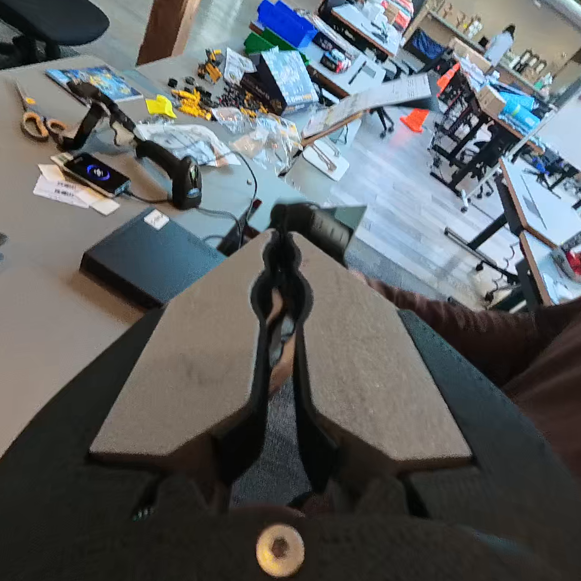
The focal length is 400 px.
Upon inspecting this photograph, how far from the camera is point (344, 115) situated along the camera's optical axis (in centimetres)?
134.1

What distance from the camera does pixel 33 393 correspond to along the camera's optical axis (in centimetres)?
47.7

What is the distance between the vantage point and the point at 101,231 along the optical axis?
0.676m

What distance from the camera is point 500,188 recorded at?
9.535ft

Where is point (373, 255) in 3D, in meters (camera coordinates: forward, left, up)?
(2.676, -0.556, 0.244)

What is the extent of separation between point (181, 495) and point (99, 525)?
0.011 metres

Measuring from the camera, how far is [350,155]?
3638mm

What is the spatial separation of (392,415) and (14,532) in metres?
0.060

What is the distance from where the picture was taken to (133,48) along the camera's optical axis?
9.204 ft

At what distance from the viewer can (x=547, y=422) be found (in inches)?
12.68

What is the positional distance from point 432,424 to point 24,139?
88.1cm

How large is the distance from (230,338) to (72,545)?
0.044 metres

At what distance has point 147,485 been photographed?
0.062 meters

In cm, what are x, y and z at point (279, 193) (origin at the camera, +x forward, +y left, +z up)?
(105.2, 3.1, 26.2)

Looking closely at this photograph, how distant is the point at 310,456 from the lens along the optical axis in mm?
78

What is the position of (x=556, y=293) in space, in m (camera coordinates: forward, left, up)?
(1.780, -1.169, -0.005)
